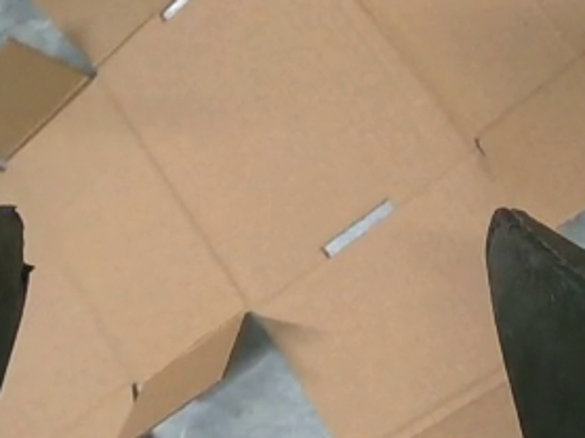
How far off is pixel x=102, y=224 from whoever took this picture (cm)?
32.5
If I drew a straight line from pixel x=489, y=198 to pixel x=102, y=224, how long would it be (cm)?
14.9
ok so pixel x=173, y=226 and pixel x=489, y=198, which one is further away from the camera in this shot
pixel x=173, y=226
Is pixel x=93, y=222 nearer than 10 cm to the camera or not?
No.
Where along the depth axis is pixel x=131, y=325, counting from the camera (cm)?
32.7
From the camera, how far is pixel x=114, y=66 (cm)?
31.4
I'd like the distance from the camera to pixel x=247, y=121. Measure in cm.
29.7
